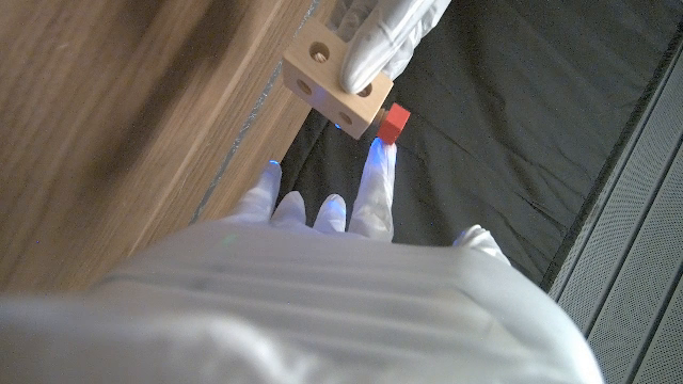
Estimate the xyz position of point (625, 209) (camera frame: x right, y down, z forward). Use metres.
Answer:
(1.433, 0.044, 1.213)

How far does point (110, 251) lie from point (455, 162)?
0.69 metres

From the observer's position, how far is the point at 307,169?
63.2 centimetres

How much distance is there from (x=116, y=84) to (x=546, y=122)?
35.02 inches

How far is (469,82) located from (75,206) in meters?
0.79

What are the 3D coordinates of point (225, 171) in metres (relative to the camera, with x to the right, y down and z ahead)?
(-0.190, -0.043, 0.375)

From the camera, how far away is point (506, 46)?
2.160ft

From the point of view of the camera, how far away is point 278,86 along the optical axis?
1.290 feet

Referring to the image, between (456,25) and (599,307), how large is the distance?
1426 millimetres

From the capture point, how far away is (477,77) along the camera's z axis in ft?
2.15

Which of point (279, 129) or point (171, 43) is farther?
point (279, 129)

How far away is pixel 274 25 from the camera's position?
30.1 centimetres

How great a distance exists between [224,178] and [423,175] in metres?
0.48

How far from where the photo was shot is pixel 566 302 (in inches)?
47.49

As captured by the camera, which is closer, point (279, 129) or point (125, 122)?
point (125, 122)

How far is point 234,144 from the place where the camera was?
35.8 centimetres

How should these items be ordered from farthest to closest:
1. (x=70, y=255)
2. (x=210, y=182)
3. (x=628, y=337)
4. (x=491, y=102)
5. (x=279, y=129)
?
(x=628, y=337) > (x=491, y=102) > (x=279, y=129) > (x=210, y=182) > (x=70, y=255)

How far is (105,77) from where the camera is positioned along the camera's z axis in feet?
0.53

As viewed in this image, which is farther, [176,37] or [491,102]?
[491,102]

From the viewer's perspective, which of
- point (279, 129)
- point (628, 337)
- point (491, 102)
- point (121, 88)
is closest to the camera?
point (121, 88)

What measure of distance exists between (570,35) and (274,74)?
2.749ft

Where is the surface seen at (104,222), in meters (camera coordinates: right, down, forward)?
(-0.223, 0.019, 0.218)

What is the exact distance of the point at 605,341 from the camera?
3.719 ft
